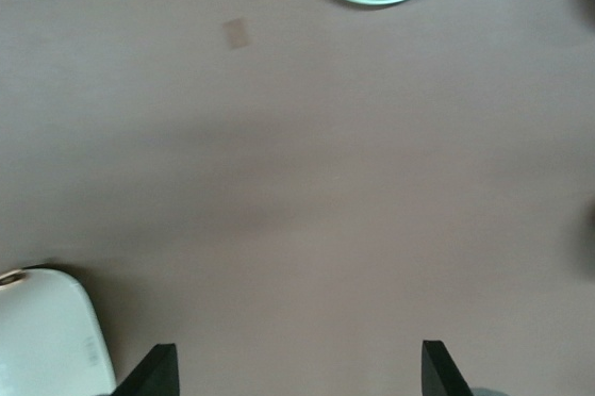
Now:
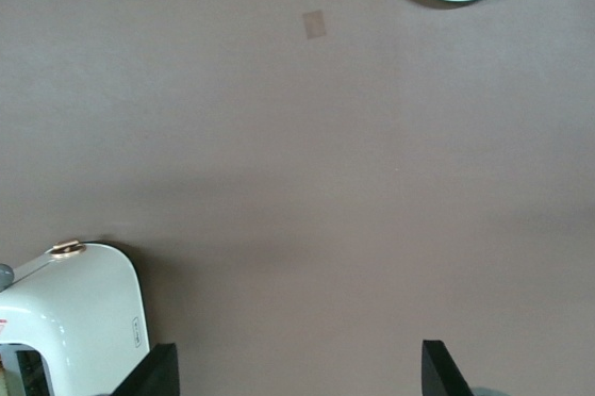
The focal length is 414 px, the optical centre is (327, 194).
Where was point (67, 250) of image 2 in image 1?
[8, 281]
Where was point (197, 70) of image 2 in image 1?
[120, 89]
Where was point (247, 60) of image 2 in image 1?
[170, 75]
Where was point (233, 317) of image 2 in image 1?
[189, 327]
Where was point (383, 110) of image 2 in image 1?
[317, 119]
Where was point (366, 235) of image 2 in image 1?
[311, 243]
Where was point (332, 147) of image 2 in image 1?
[268, 159]
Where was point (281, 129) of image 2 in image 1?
[214, 144]
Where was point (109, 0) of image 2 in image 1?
[14, 19]
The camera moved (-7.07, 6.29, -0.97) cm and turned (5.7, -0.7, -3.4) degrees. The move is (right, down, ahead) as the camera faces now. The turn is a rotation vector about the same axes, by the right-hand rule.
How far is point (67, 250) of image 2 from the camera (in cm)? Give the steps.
Match in image 1: (8, 281)
Lens distortion: small
Corrected for the turn = (8, 281) rotated by (-5.7, 0.7, 3.4) degrees = (3, 305)
Disparity in x = 3 - 67 = -64 px
Pixels from centre = 3 - 327 = -324 px
Depth = (focal length * move right - pixels from centre * move ahead) / disparity = (414 * (-7.07) - (-324) * (-0.97)) / (-64) = (-2926.98 - 314.28) / (-64) = -3241.26 / (-64) = 50.6 cm
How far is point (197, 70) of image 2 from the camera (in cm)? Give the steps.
Match in image 1: (120, 89)
Lens distortion: small
Corrected for the turn = (120, 89) rotated by (-5.7, 0.7, 3.4) degrees = (136, 121)
Disparity in x = 136 - 197 = -61 px
Pixels from centre = 136 - 327 = -191 px
Depth = (focal length * move right - pixels from centre * move ahead) / disparity = (414 * (-7.07) - (-191) * (-0.97)) / (-61) = (-2926.98 - 185.27) / (-61) = -3112.25 / (-61) = 51.0 cm
